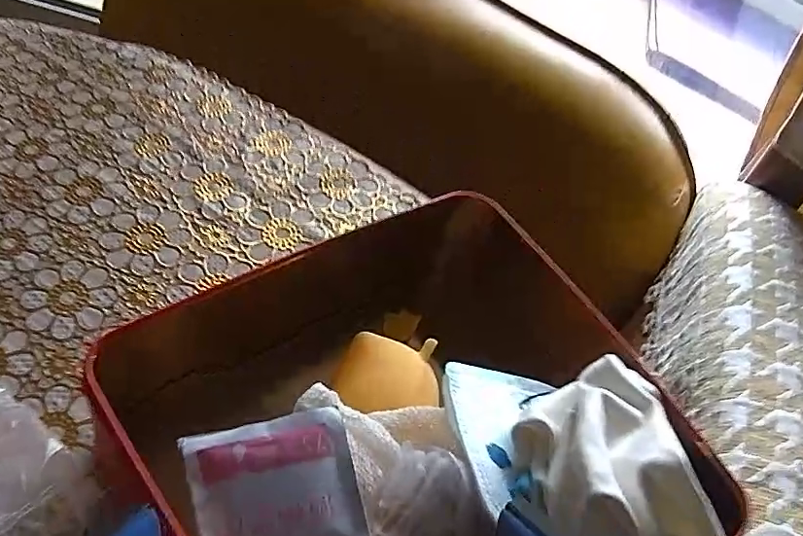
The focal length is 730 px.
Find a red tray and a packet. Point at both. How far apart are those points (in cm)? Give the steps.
Red tray: at (230, 354), depth ≈ 28.1 cm
Packet: at (274, 490), depth ≈ 20.6 cm
Offset in the image plane ≈ 4.4 cm
Depth offset = 28.1 − 20.6 = 7.5 cm
Straight-line distance = √(offset in the image plane² + depth offset²) = √(4.4² + 7.5²) = 8.7 cm
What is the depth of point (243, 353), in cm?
28.6
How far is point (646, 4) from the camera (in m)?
1.847
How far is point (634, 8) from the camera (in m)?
1.821
